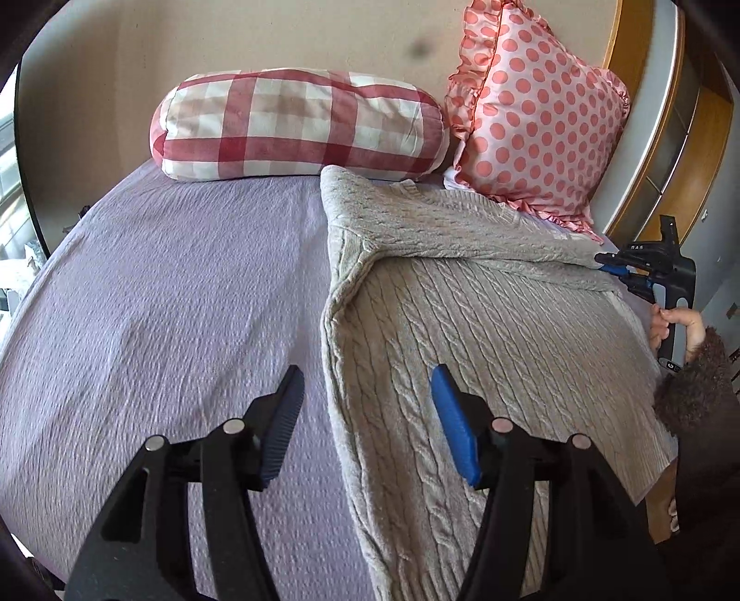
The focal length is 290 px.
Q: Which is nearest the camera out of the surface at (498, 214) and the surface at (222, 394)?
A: The surface at (222, 394).
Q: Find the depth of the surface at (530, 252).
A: Approximately 29.8 cm.
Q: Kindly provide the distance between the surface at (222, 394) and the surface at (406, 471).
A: Approximately 11.0 cm.
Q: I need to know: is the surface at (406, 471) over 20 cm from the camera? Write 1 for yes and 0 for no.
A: 0
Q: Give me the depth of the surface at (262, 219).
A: Approximately 26.6 cm.
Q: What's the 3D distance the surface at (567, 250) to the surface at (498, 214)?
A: Approximately 14.1 cm.
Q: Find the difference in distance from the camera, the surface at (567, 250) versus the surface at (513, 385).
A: Approximately 12.6 cm.
